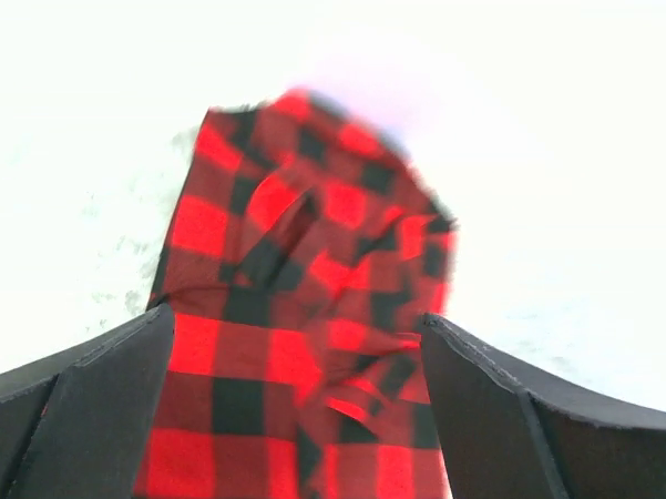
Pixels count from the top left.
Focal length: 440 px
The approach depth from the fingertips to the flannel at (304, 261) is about 5.7 inches.
